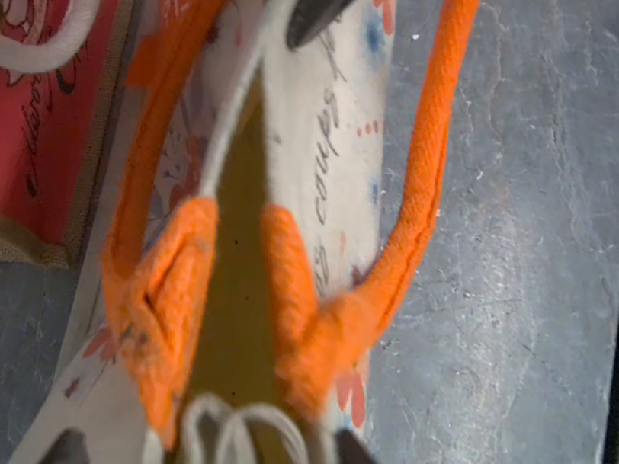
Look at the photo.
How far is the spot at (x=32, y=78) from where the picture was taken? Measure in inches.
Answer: approx. 10.8 in
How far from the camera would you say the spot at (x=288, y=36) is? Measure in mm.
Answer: approx. 137 mm
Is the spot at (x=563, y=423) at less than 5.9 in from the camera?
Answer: no
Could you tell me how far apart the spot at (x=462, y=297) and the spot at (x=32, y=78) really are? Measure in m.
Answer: approx. 0.293 m
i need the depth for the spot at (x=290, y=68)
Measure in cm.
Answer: approx. 14.0 cm
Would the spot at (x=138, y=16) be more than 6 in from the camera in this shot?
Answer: yes
